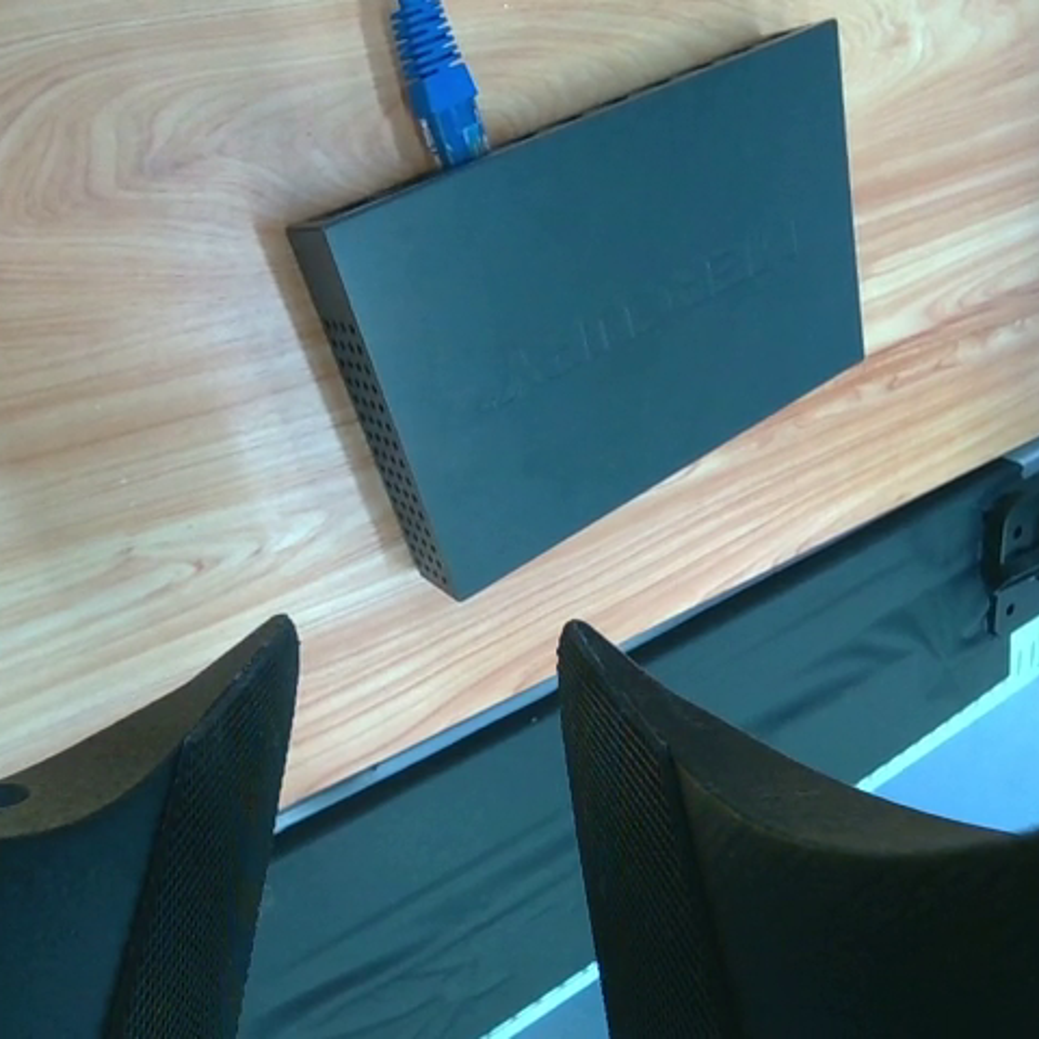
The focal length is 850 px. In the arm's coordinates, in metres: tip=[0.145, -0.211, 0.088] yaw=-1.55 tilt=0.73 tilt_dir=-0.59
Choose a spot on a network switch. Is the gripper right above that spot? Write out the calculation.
Network switch: at (613, 282)
Going straight down, the gripper lands at: (284, 525)
Error right in the image ~ 0.081 m
Error up in the image ~ 0.061 m
Image right, in the arm's axes = (cos(yaw), sin(yaw)) = (cos(-1.55), sin(-1.55)) = (0.021, -1.000)
Image up, in the arm's axes = (-sin(yaw), cos(yaw)) = (1.000, 0.021)
Move = error right * image right + error up * image up = 0.081 * (0.021, -1.000) + 0.061 * (1.000, 0.021) = (0.063, -0.080) m
Goal = tip + move = (0.145, -0.211) + (0.063, -0.080) = (0.208, -0.291) m
Distance to move = sqrt(0.063**2 + (-0.080)**2) = 0.102 m
Lined up (within 0.02 m)? 0.102 >= 0.02, so no
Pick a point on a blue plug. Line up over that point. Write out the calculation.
Blue plug: at (436, 87)
Going straight down, the gripper lands at: (284, 525)
Error right in the image ~ 0.033 m
Error up in the image ~ 0.103 m
Image right, in the arm's axes = (cos(yaw), sin(yaw)) = (cos(-1.55), sin(-1.55)) = (0.021, -1.000)
Image up, in the arm's axes = (-sin(yaw), cos(yaw)) = (1.000, 0.021)
Move = error right * image right + error up * image up = 0.033 * (0.021, -1.000) + 0.103 * (1.000, 0.021) = (0.104, -0.031) m
Goal = tip + move = (0.145, -0.211) + (0.104, -0.031) = (0.249, -0.242) m
Distance to move = sqrt(0.104**2 + (-0.031)**2) = 0.109 m
Lined up before the move (within 0.02 m)? 0.109 >= 0.02, so no
